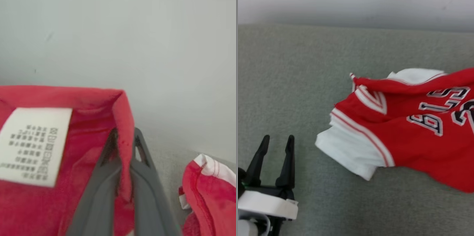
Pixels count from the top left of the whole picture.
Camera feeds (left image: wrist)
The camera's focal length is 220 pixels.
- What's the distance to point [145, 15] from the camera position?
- 32.1 cm
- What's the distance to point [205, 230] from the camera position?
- 21.4 cm
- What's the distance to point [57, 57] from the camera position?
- 41.7 cm
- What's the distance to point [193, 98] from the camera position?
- 42.4 cm
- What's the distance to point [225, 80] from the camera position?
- 37.8 cm
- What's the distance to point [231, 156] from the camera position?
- 54.0 cm
